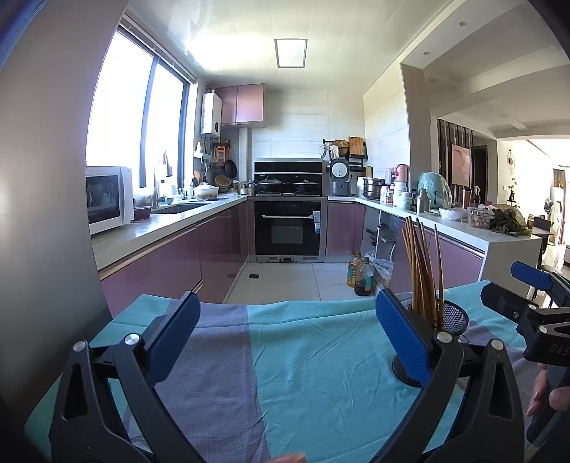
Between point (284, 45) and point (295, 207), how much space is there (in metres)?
1.686

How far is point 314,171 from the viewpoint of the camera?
2.661m

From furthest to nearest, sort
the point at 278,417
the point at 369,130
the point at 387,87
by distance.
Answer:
1. the point at 369,130
2. the point at 387,87
3. the point at 278,417

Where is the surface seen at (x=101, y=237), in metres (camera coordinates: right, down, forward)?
(-0.639, 0.024, 0.554)

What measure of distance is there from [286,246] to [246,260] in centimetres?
48.7

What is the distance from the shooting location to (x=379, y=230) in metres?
1.726

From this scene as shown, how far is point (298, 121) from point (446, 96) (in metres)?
2.140

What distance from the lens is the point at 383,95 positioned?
6.251ft

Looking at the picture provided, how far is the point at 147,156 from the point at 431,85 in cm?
312.7

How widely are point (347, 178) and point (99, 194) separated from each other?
2532mm

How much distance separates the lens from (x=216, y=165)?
2.542 meters

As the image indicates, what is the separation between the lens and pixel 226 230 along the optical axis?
5.439 feet

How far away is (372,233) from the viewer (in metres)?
1.931

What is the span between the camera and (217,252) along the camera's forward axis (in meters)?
1.427

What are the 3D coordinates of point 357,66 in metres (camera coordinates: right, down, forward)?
(0.737, -1.719, 1.737)

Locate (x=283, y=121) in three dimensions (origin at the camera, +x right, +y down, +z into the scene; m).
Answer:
(-0.055, -1.438, 2.664)

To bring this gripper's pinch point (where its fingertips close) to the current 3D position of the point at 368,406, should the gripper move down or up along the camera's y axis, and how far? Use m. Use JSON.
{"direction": "down", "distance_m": 0.167}

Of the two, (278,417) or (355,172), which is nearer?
(278,417)

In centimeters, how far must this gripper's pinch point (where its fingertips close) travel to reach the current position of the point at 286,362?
19.5

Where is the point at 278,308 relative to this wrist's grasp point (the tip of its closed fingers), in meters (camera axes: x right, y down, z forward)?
(-0.015, 0.110, 0.255)

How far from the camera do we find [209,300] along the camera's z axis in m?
1.219

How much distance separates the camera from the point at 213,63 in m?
1.660

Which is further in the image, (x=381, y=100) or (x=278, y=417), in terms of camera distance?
(x=381, y=100)

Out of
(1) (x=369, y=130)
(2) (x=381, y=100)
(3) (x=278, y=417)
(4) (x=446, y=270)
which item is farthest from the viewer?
(1) (x=369, y=130)

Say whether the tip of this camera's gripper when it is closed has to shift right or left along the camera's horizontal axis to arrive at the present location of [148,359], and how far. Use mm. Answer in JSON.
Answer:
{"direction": "left", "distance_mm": 50}

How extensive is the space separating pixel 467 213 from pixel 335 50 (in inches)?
70.04

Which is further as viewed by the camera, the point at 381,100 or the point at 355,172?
the point at 355,172
